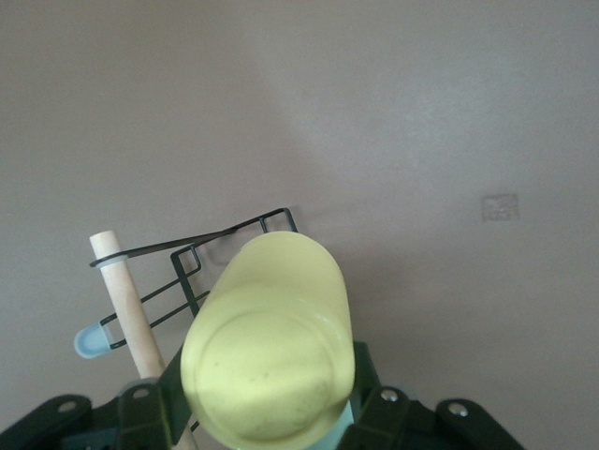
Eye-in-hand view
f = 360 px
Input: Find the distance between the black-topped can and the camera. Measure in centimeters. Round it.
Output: I can't tell, because I don't see any black-topped can.
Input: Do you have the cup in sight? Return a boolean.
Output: True
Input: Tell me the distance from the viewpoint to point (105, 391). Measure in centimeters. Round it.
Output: The depth is 41 centimeters.
